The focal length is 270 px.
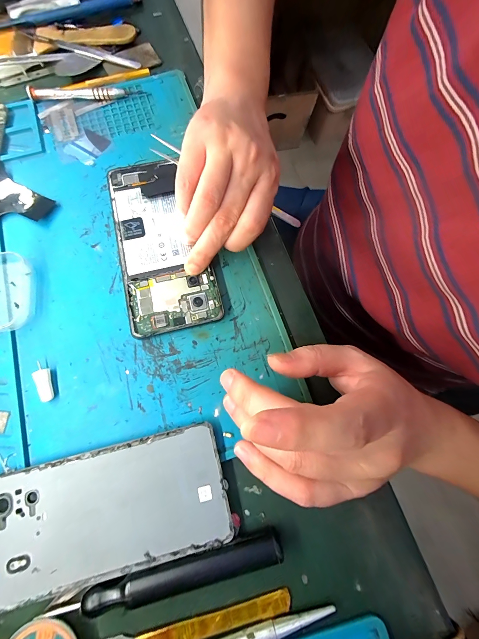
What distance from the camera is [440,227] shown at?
212 millimetres

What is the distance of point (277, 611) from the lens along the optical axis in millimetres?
185

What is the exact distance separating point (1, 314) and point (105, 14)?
0.351 meters

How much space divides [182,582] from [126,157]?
33.3 cm

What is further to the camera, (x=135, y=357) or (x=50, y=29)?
(x=50, y=29)

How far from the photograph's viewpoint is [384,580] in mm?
196

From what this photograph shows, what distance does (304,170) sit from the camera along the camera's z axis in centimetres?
118.9

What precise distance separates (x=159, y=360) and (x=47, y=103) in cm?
28.8

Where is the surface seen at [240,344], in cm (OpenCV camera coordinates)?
(0.0, 1.9, 21.9)

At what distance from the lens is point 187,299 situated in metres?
0.217

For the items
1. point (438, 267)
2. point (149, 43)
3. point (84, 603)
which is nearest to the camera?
point (84, 603)

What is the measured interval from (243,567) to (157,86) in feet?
1.384

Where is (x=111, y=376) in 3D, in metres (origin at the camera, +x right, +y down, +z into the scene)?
(-0.100, 0.043, 0.205)

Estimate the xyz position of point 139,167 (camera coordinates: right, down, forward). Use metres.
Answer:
(-0.095, -0.142, 0.235)

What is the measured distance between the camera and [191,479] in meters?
0.192

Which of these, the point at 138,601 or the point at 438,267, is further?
the point at 438,267

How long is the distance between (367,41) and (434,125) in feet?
3.642

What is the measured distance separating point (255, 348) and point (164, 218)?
136mm

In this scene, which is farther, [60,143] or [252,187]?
[60,143]

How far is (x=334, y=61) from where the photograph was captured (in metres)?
0.913

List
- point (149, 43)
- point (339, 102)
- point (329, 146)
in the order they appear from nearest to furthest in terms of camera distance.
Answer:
point (149, 43) < point (339, 102) < point (329, 146)

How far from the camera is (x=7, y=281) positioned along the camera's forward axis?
20.5cm

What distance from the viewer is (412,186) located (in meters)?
0.226
